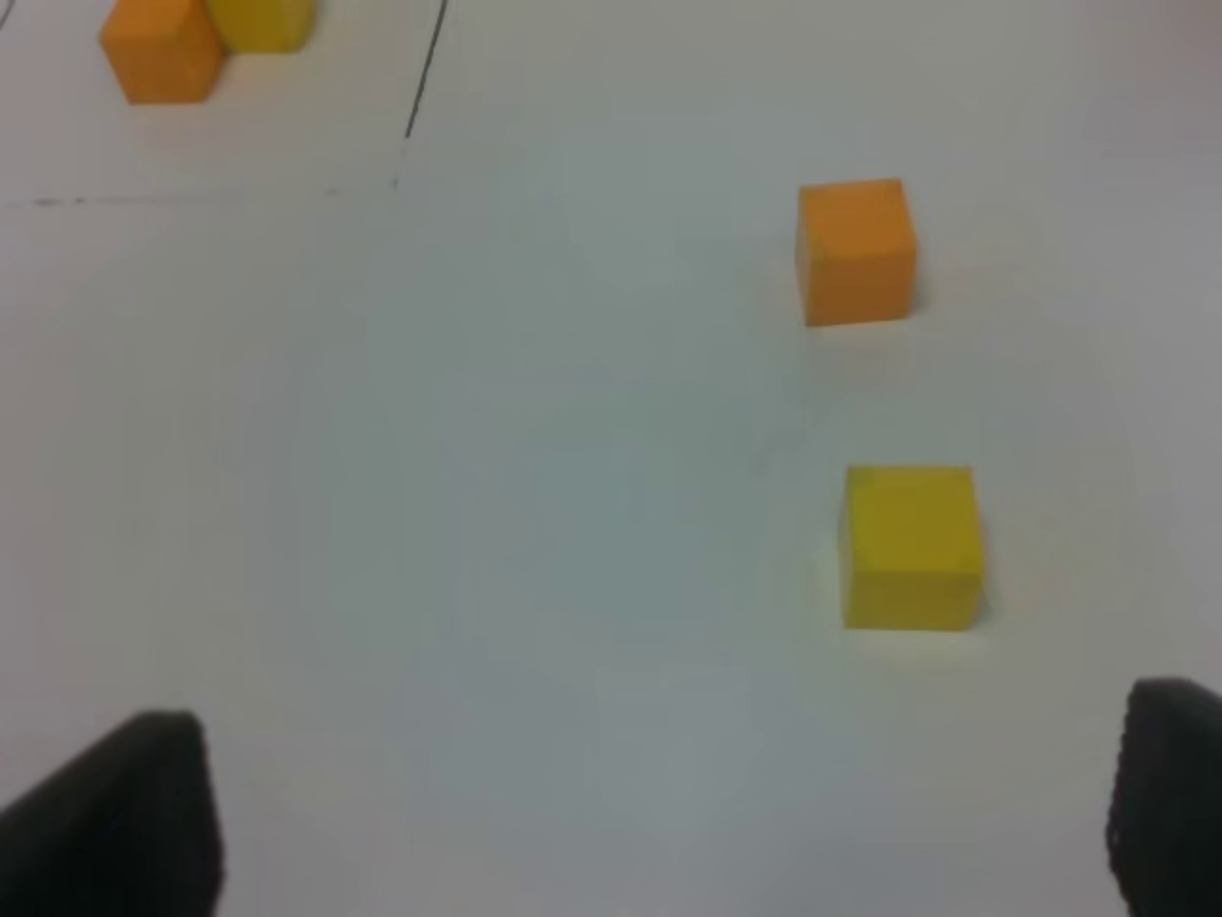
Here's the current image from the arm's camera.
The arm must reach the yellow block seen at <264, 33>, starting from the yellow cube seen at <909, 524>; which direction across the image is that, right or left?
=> Left.
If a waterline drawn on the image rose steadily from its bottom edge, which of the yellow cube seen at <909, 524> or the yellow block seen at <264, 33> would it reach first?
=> The yellow cube.
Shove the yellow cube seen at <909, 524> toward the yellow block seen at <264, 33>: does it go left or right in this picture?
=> Left.
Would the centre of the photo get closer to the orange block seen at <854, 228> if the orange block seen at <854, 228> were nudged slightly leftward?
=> Yes.
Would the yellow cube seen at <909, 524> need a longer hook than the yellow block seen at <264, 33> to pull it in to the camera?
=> No.
